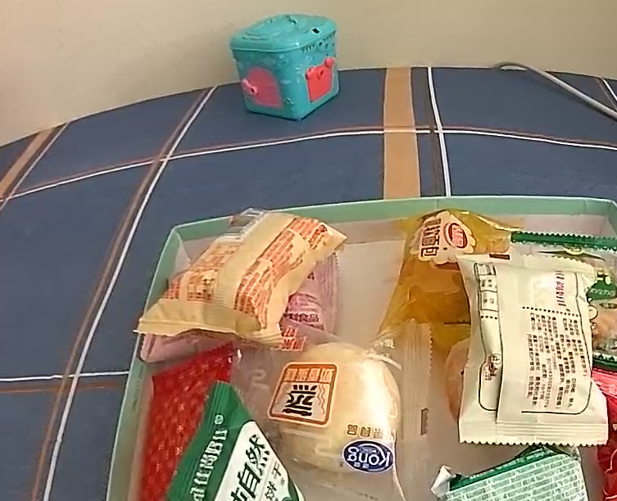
From where this photo was taken, how far away is point (163, 47)? -> 20.9 inches.
checking depth order, point (76, 119) or point (195, 416) nearer the camera? -> Point (195, 416).
which of point (331, 161) and point (39, 118) does the camera see from farther away -> Point (39, 118).
